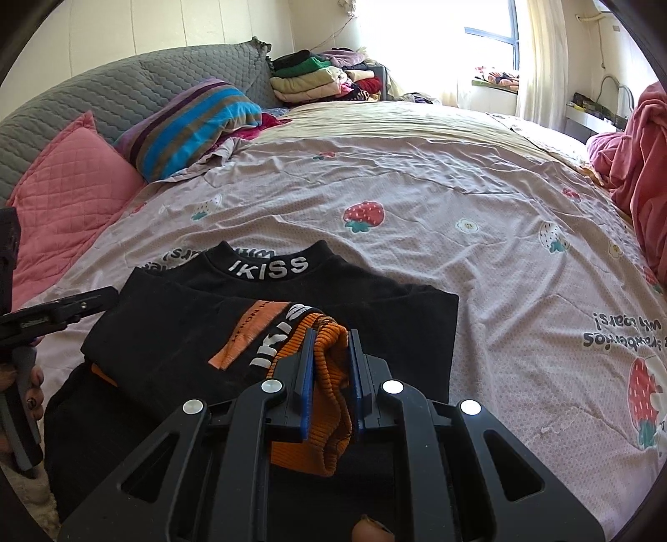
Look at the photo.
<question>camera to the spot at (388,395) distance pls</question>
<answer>Approximately 2.7 inches.</answer>
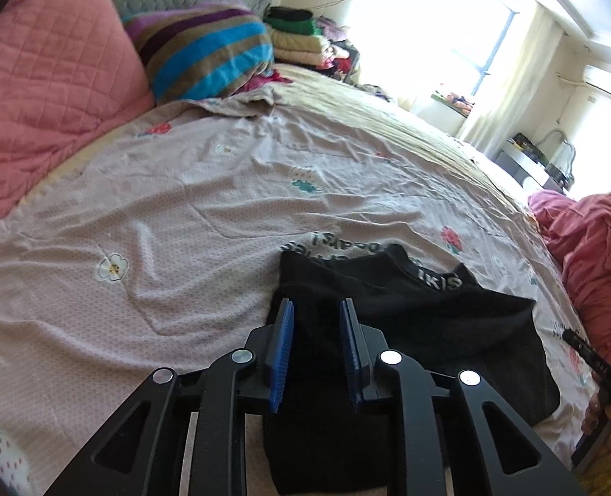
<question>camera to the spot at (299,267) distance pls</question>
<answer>Approximately 9.6 inches.</answer>
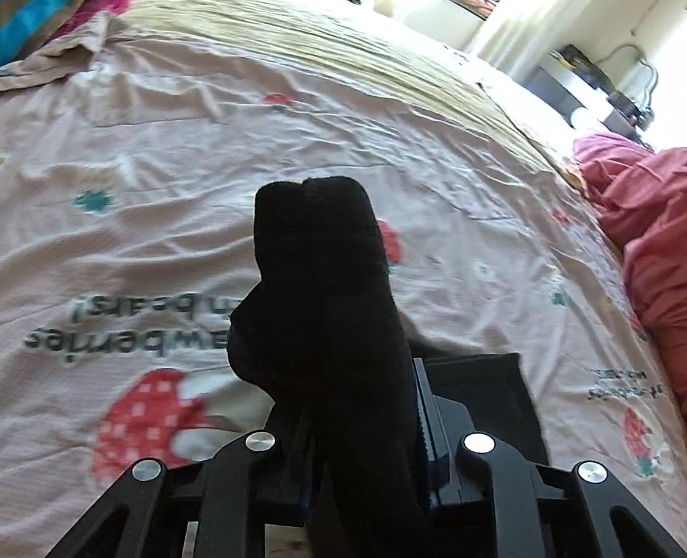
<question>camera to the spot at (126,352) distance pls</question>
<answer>Approximately 8.9 inches.</answer>
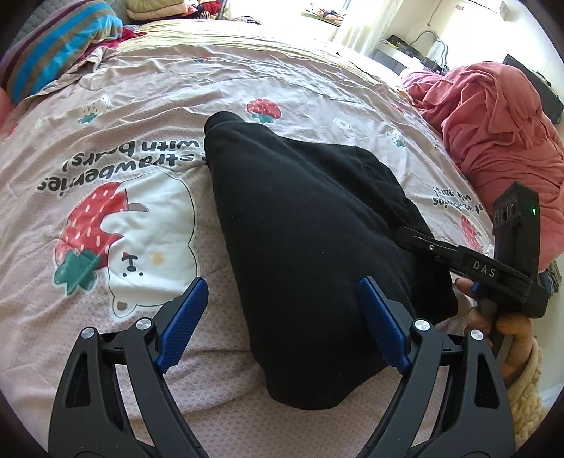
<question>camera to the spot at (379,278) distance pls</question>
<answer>Approximately 4.8 inches.</answer>
